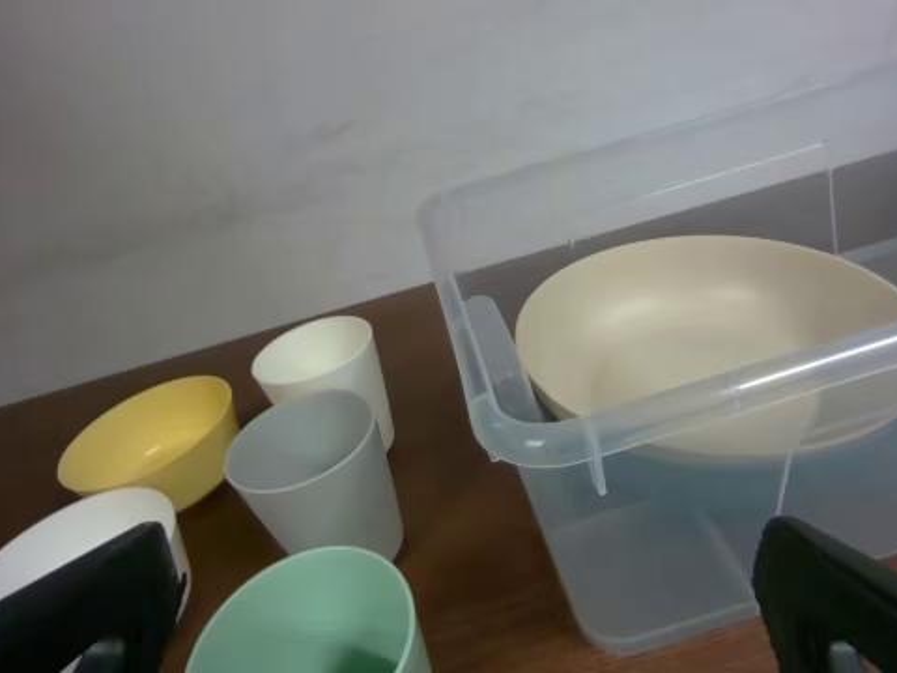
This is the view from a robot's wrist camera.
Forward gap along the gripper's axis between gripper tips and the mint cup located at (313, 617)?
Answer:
0.091 m
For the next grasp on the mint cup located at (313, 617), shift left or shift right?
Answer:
left
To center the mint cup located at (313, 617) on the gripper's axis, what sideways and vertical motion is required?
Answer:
0.061 m to the left, then 0.127 m down
